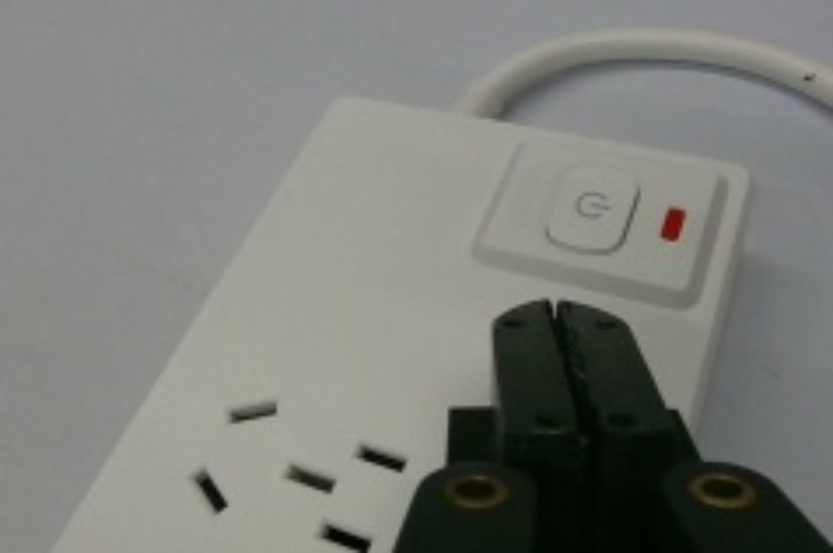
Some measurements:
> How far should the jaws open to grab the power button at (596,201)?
1.3 cm
